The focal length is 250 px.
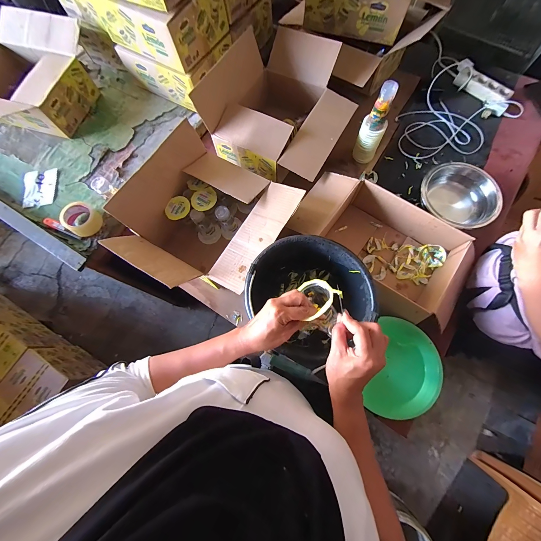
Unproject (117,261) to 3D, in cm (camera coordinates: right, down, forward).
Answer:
(-51.1, -3.0, 83.0)

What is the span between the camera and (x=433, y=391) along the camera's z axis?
0.596m

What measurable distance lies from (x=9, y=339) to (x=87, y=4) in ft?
4.197

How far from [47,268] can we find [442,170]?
2027 mm

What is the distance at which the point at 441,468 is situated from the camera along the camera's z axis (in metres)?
1.170

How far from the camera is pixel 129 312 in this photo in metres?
1.450

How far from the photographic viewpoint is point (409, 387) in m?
0.629

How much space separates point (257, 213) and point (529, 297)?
584 millimetres

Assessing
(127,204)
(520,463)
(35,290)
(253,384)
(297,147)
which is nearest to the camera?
(253,384)

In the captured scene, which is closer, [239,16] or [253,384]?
[253,384]

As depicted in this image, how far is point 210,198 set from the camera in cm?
71.7

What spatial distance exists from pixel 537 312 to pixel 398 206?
0.399 meters

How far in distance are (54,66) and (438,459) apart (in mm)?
2197

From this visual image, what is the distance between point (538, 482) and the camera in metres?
0.990

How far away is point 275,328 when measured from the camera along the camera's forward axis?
378 mm

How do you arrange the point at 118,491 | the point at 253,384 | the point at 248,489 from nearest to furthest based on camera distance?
the point at 118,491 < the point at 248,489 < the point at 253,384

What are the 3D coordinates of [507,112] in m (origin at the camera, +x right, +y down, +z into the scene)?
(0.830, -0.552, 0.867)

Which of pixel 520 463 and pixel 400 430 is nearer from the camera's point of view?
pixel 400 430

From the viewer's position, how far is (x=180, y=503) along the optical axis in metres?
0.172

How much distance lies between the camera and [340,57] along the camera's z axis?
76.8cm

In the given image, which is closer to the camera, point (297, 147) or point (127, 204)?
point (127, 204)

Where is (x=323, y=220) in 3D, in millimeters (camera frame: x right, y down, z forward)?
(149, -139, 690)

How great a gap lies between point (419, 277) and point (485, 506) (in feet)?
3.815
